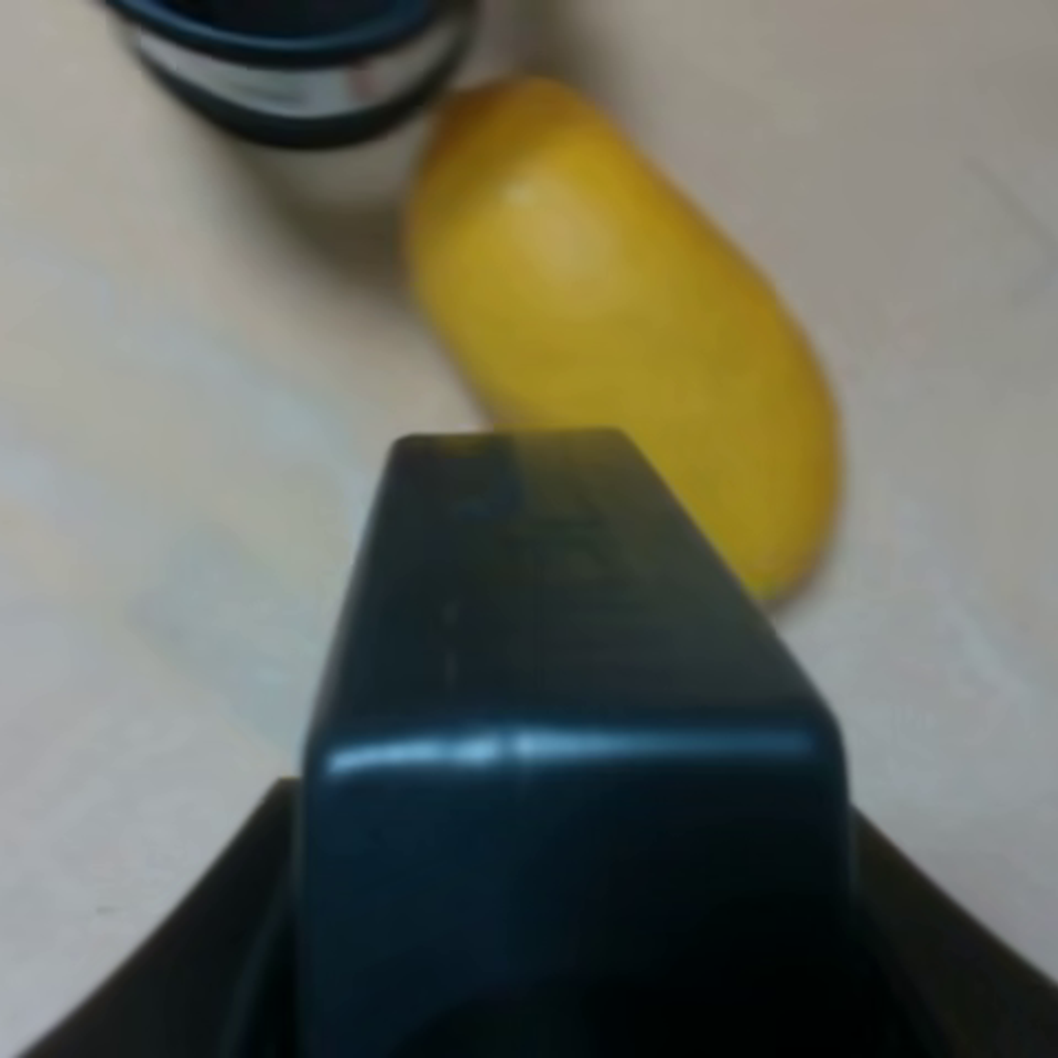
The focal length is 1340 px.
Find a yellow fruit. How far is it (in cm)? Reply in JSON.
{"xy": [589, 298], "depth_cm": 25.2}
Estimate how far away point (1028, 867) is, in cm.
34.6
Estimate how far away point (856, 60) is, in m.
0.316
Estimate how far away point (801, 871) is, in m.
0.085
